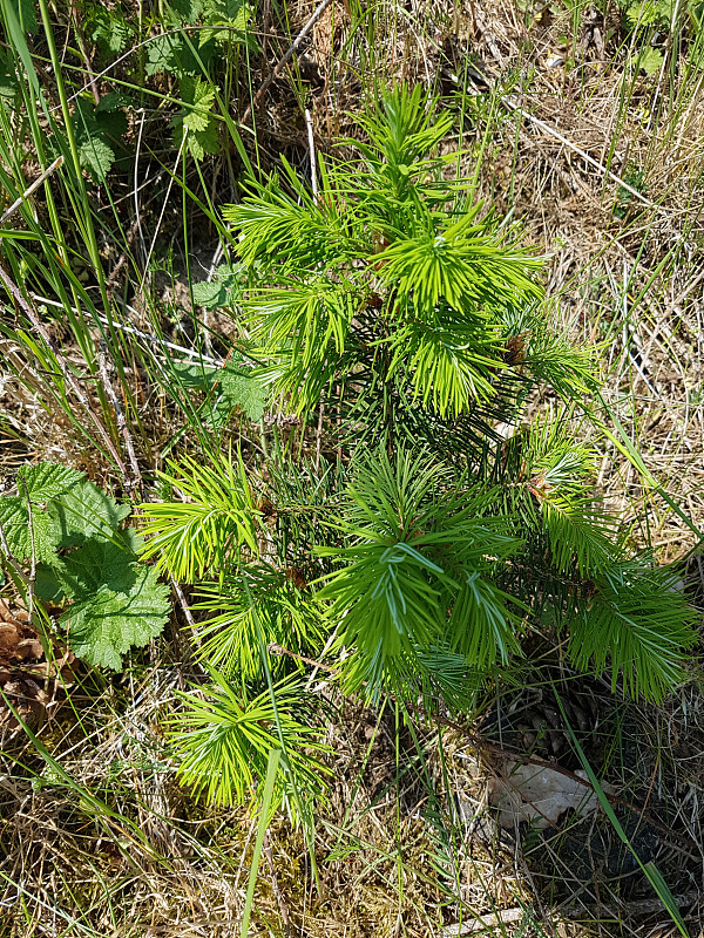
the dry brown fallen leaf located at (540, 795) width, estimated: 1.2 inches
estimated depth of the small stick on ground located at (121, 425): 18.5 inches
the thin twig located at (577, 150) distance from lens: 20.8 inches
